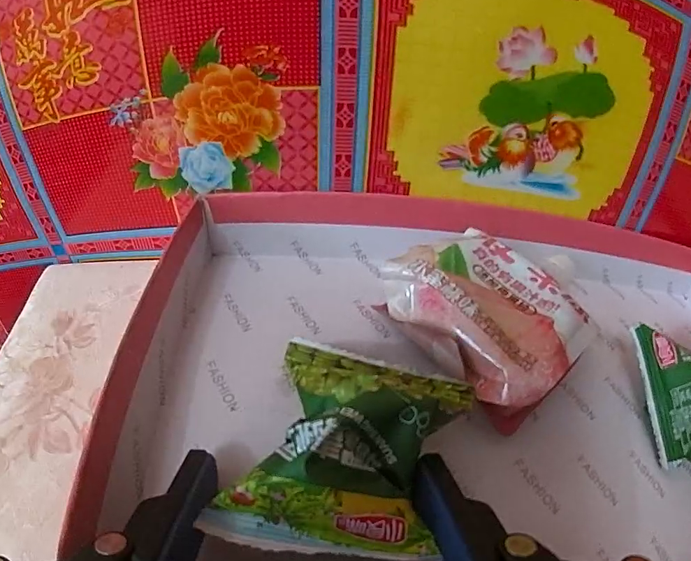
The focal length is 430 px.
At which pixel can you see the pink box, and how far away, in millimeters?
(134, 405), 113 millimeters

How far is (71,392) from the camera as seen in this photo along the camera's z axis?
0.131 metres

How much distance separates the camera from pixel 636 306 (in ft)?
0.611

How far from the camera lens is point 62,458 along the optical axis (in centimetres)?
11.1

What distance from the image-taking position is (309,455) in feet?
0.285

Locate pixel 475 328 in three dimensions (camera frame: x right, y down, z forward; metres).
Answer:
(0.040, 0.014, 0.126)

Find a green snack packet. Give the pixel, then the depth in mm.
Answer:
(344, 461), 90 mm

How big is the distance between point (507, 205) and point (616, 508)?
5.16 inches

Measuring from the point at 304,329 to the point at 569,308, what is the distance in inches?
3.85

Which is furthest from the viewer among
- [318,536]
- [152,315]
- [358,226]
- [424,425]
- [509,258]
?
[358,226]

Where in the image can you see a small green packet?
[686, 405]

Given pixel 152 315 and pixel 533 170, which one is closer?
pixel 152 315

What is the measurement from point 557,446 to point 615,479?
0.027 metres

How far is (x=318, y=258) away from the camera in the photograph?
18.9 centimetres

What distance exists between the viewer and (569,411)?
13.8 cm

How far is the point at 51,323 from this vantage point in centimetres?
15.6

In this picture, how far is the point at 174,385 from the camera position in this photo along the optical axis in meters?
0.136

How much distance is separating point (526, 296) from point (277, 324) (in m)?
0.093

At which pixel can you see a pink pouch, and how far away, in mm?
(483,328), 125 mm

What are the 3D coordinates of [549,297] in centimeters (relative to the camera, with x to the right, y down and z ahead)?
(7.3, 0.4, 14.1)

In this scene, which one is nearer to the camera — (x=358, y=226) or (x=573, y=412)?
(x=573, y=412)
